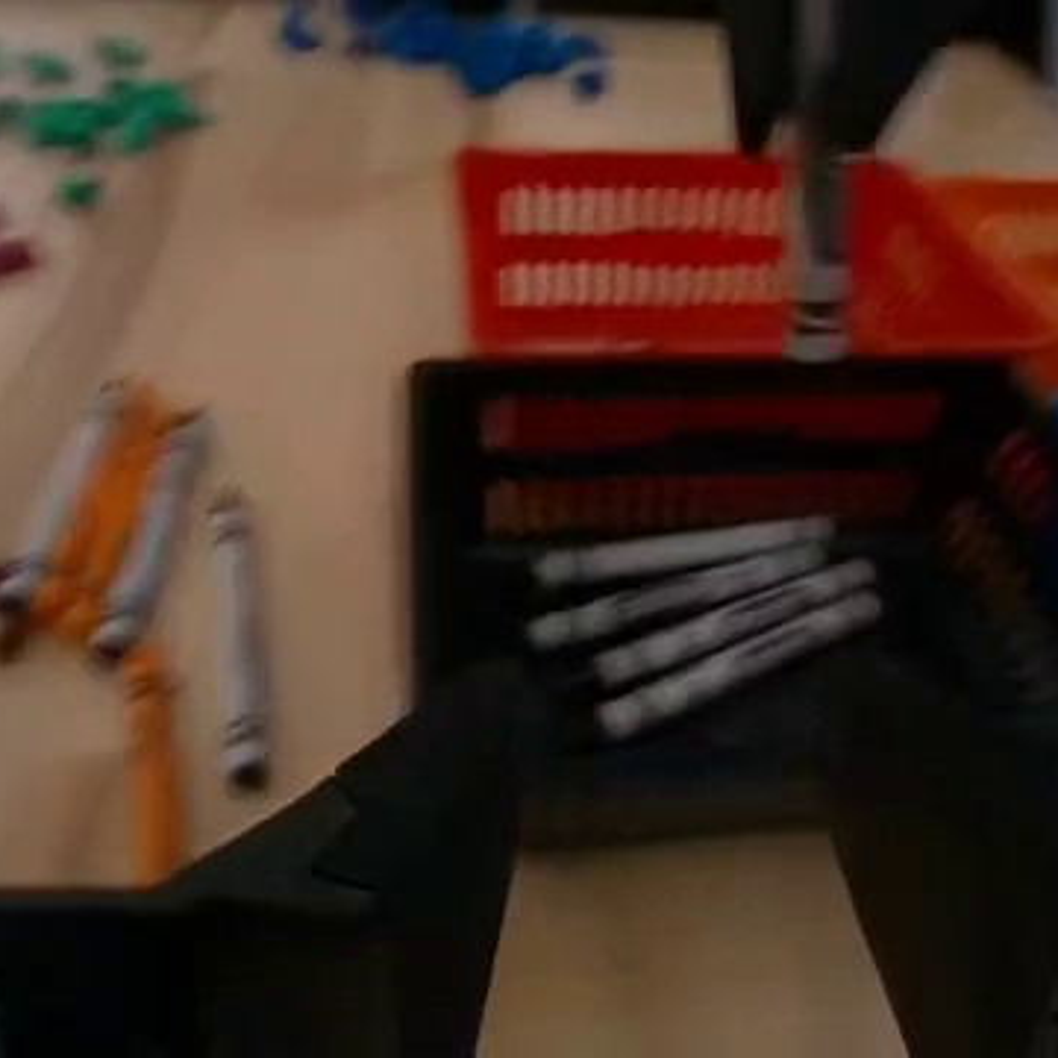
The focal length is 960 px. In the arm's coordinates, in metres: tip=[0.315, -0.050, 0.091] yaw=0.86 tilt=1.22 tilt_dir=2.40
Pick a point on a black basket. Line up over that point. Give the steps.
Black basket: pixel (947, 630)
Where the gripper would land: (613, 1044)
Error right in the image: about 0.087 m
Error up in the image: about 0.103 m
Image right, in the arm's axes = (cos(yaw), sin(yaw)) = (cos(0.86), sin(0.86)) = (0.652, 0.758)
Image up, in the arm's axes = (-sin(yaw), cos(yaw)) = (-0.758, 0.652)
Move = error right * image right + error up * image up = 0.087 * (0.652, 0.758) + 0.103 * (-0.758, 0.652) = (-0.021, 0.133) m
Goal = tip + move = (0.315, -0.050) + (-0.021, 0.133) = (0.294, 0.083) m
Distance to move = sqrt((-0.021)^2 + 0.133^2) = 0.135 m
Lined up already (within 0.02 m)? 0.135 >= 0.02, so no
